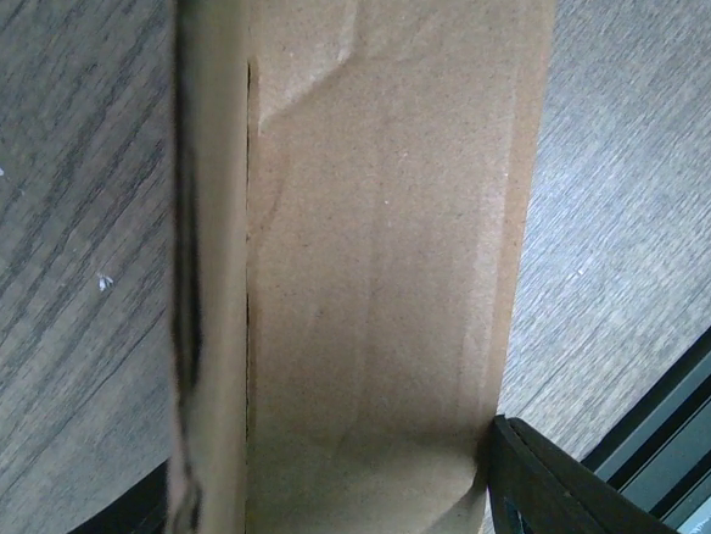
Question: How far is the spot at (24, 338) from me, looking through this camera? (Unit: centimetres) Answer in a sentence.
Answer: The camera sees the spot at (24, 338) at a depth of 16.9 centimetres.

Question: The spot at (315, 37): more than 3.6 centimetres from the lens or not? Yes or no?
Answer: Yes

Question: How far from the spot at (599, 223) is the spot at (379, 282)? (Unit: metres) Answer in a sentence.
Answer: The segment joining the spot at (379, 282) and the spot at (599, 223) has a length of 0.139 metres.

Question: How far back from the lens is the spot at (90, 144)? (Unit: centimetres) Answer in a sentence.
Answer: From the lens, the spot at (90, 144) is about 15.7 centimetres away.

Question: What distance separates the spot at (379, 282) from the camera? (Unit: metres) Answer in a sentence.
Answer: The spot at (379, 282) lies at roughly 0.078 metres from the camera.

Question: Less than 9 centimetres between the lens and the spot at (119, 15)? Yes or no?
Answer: No

